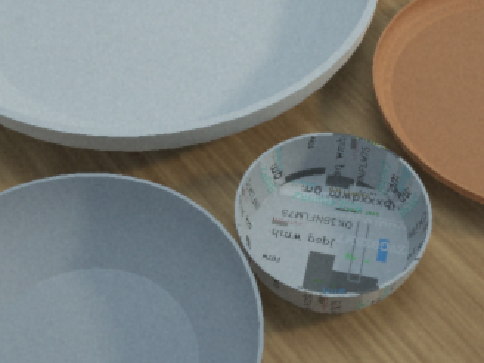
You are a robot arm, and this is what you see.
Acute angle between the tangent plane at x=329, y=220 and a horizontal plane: 0°
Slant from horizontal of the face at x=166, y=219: 59°
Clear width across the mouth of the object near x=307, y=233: 71 millimeters
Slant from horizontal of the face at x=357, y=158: 79°
